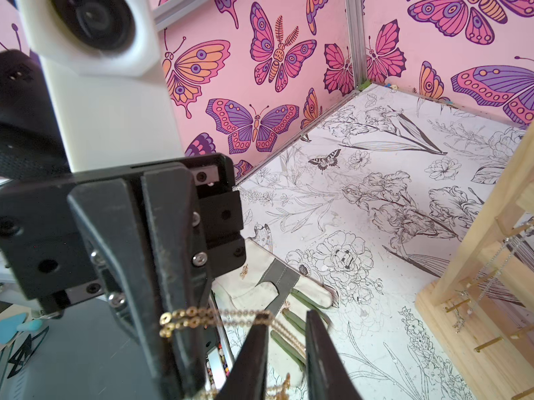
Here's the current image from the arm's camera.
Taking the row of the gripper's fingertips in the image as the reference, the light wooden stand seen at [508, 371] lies below it.
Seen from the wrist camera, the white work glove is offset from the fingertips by 0.098 meters left.
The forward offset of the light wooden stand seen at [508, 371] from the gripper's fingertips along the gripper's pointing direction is 0.095 meters.
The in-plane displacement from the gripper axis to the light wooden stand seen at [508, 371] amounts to 0.269 meters right and 0.211 meters down.
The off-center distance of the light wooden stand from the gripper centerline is 0.269 meters right.
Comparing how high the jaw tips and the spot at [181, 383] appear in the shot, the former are higher.
